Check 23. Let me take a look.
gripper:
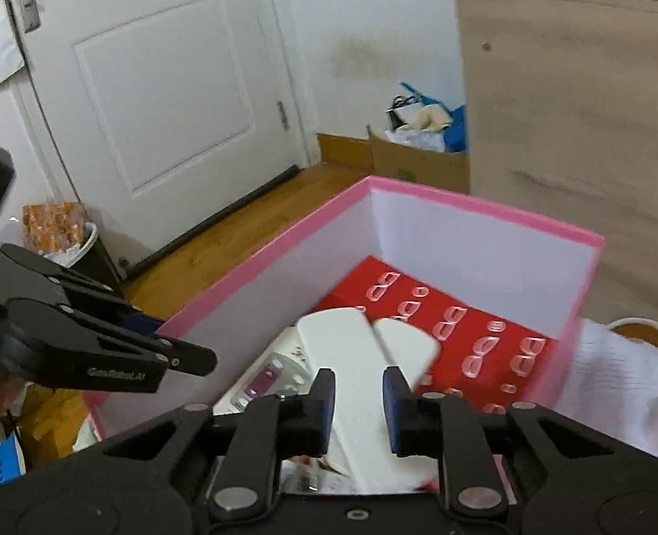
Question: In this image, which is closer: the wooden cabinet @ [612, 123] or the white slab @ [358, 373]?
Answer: the white slab

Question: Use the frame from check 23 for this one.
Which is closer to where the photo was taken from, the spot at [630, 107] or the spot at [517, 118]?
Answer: the spot at [630, 107]

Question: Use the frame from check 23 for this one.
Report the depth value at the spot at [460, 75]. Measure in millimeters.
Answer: 949 millimetres

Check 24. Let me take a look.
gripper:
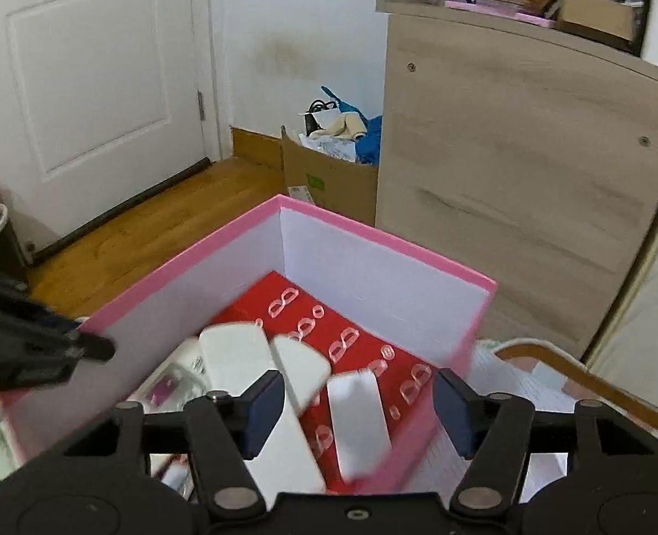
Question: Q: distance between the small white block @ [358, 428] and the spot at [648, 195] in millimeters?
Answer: 476 millimetres

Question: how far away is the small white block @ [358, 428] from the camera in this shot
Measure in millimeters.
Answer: 262 millimetres

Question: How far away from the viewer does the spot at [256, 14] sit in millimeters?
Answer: 1125 millimetres

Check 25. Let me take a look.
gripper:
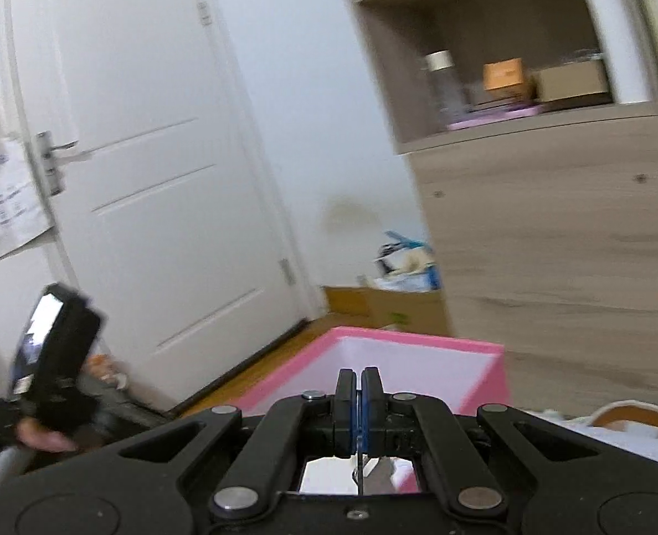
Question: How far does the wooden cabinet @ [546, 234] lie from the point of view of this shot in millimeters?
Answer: 574 millimetres

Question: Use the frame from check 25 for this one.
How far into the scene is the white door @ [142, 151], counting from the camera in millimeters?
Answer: 1217 millimetres

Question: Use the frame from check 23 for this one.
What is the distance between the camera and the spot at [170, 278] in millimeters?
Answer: 1138 millimetres

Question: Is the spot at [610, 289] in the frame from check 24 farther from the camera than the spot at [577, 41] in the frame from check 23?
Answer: yep

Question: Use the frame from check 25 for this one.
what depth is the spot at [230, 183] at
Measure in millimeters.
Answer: 1446 millimetres

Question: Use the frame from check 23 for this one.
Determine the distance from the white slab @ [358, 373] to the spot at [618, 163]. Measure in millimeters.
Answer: 478 millimetres

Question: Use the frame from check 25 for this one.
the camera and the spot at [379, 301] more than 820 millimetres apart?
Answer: yep

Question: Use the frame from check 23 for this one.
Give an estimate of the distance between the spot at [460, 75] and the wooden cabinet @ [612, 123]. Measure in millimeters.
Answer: 597 millimetres

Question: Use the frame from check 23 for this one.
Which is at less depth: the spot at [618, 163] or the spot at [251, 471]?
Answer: the spot at [251, 471]

